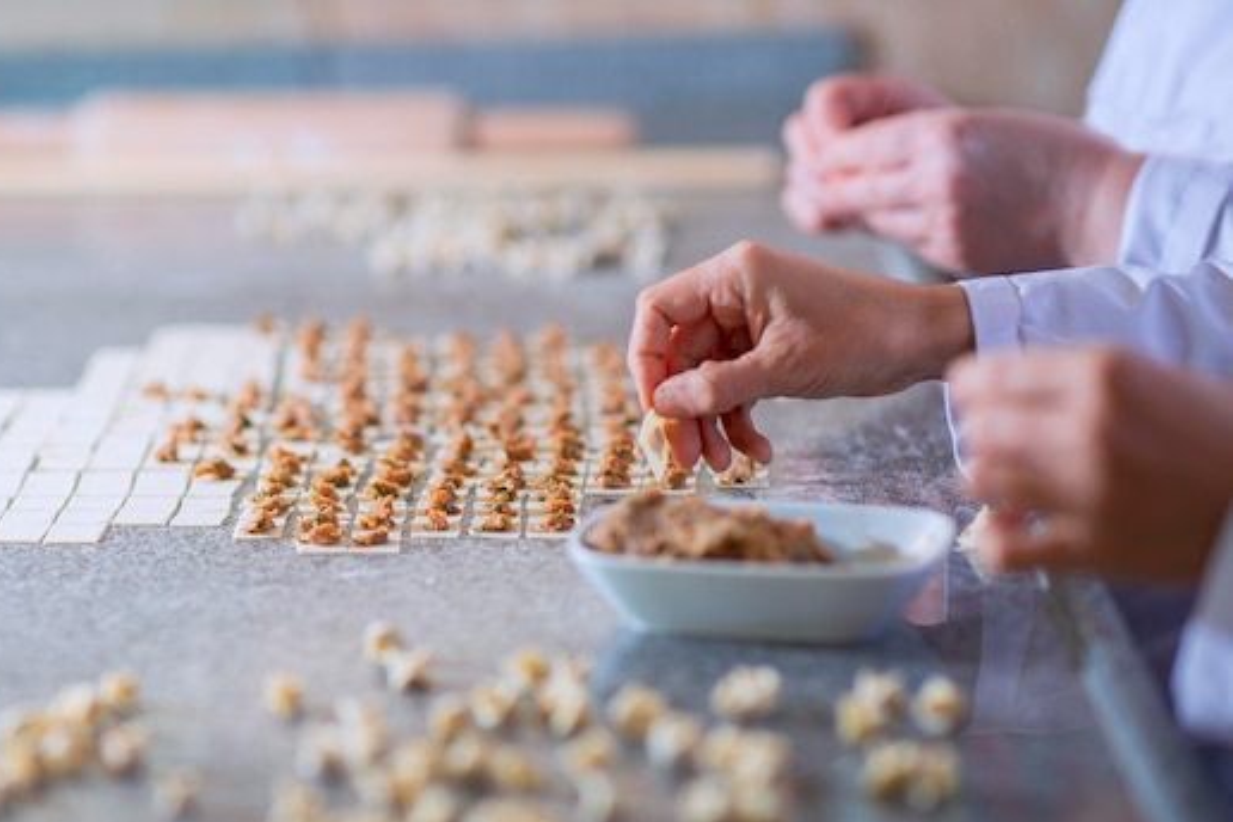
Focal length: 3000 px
estimated depth of the white ceramic bowl seen at (780,584)	1.3 m
